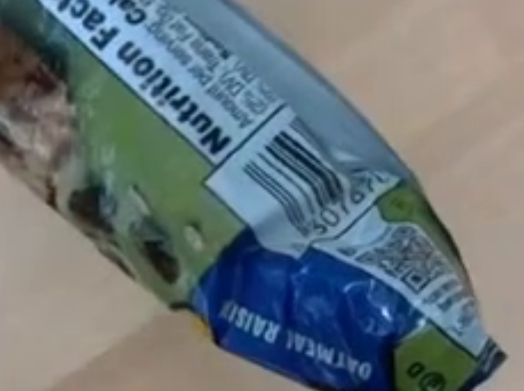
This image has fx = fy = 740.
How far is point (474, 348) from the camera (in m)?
0.09
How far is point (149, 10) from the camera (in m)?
0.08
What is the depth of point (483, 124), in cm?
16.1
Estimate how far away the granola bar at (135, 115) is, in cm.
9.2
